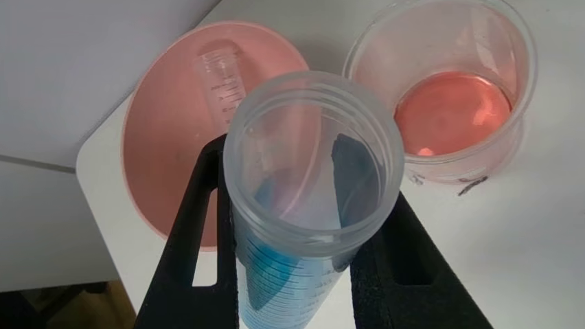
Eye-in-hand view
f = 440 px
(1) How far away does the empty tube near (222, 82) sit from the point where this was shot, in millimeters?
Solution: 311 millimeters
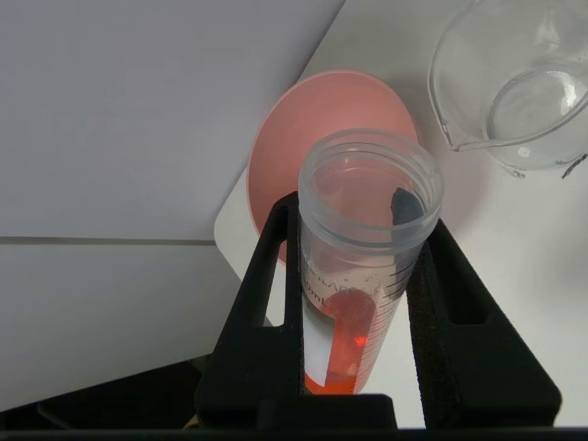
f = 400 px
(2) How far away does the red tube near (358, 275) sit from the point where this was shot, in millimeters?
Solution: 98 millimeters
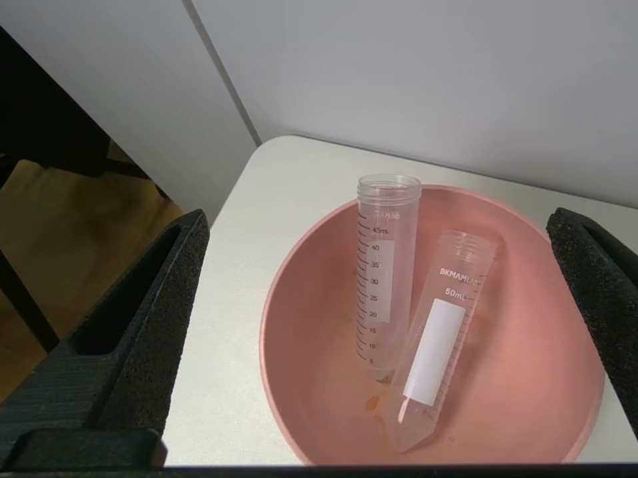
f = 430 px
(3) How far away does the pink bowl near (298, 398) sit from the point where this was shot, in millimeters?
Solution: 209 millimeters
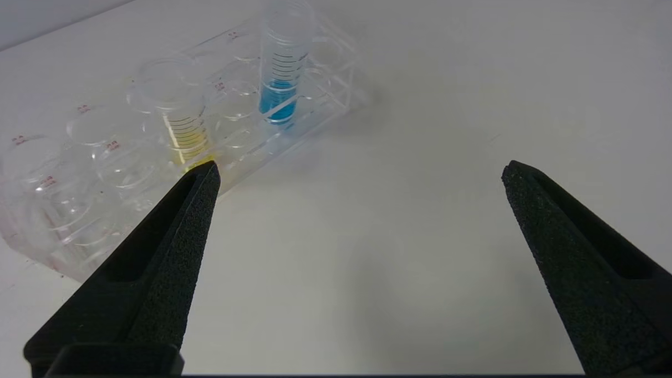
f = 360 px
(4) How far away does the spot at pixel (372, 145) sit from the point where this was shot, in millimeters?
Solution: 316 millimeters
